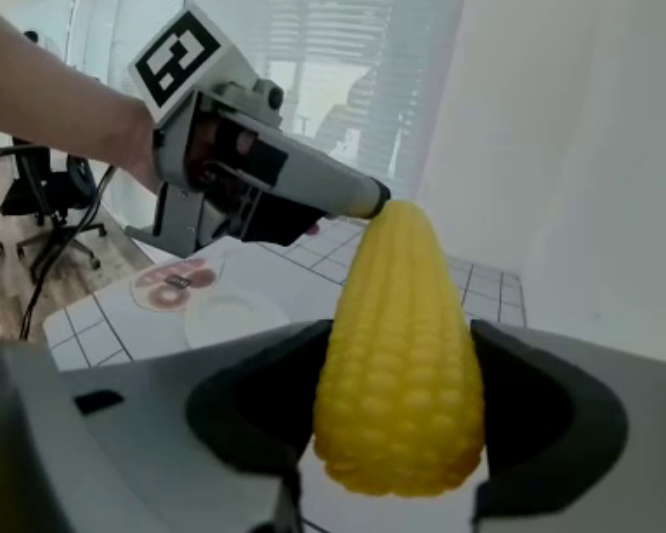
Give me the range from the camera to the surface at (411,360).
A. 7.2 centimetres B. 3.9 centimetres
A. 7.2 centimetres

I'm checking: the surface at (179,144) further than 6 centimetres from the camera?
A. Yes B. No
A. Yes

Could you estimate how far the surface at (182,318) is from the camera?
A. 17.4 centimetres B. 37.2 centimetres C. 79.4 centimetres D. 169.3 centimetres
B. 37.2 centimetres

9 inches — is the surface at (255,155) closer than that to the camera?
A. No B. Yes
B. Yes

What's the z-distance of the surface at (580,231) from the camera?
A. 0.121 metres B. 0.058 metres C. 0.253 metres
C. 0.253 metres

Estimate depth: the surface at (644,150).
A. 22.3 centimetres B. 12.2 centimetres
B. 12.2 centimetres

